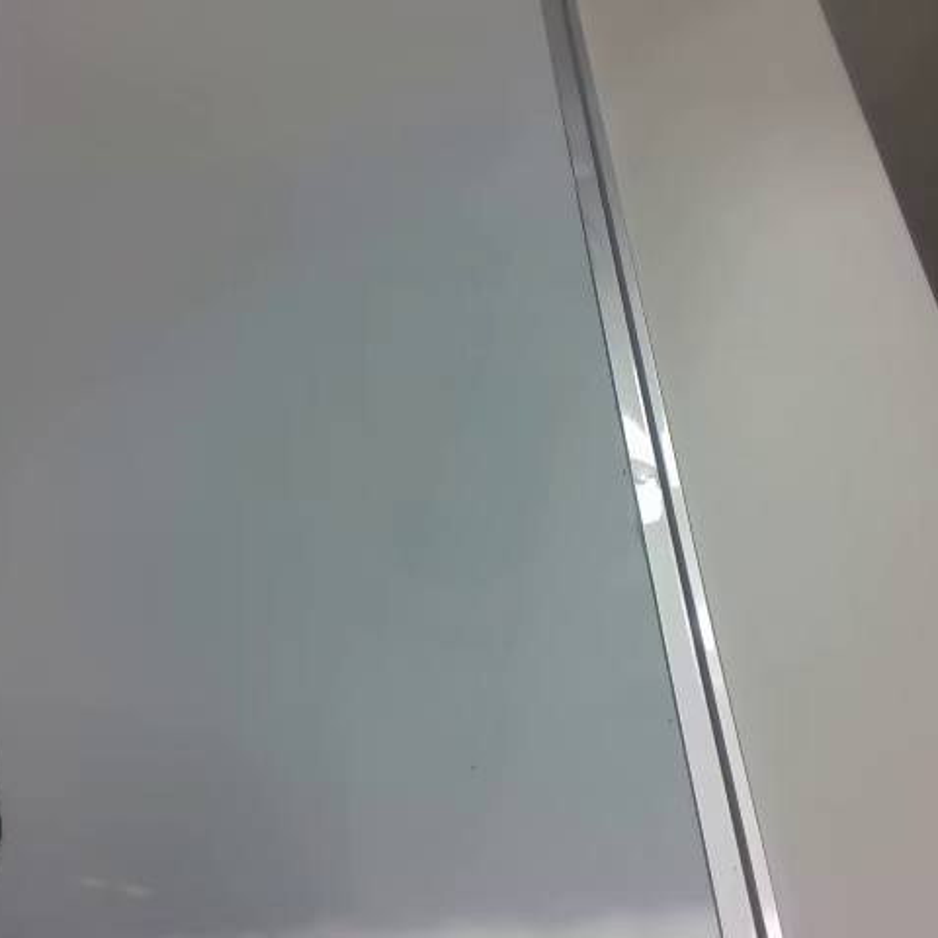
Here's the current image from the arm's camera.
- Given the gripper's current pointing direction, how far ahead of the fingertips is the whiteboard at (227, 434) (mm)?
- 354 millimetres
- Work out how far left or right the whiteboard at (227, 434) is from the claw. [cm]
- 8.6 centimetres left
